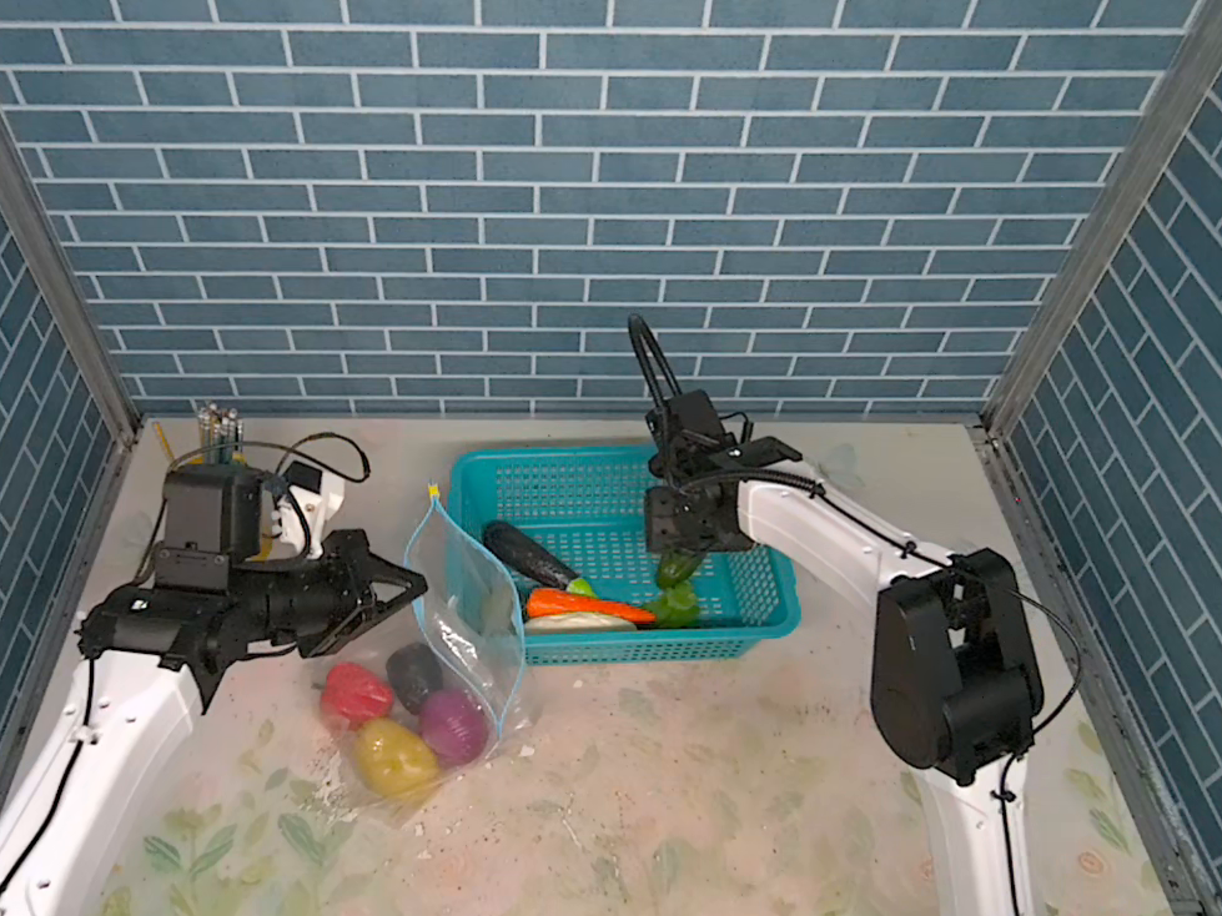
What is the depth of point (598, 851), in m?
0.874
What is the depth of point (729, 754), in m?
0.937
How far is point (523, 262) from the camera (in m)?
1.079
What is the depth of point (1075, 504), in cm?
112.0
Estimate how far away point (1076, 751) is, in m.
0.947
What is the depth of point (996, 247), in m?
1.073
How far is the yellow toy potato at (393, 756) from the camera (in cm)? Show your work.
Actual size ≈ 8.7 cm
Edge pixels: (361, 724), (425, 789)
Size in the image = √((425 − 361)² + (789 − 724)²) = 91 px
Focal length ≈ 920 px
Depth = focal length × actual size / size in the image = 920 × 8.7 / 91 = 88.0 cm
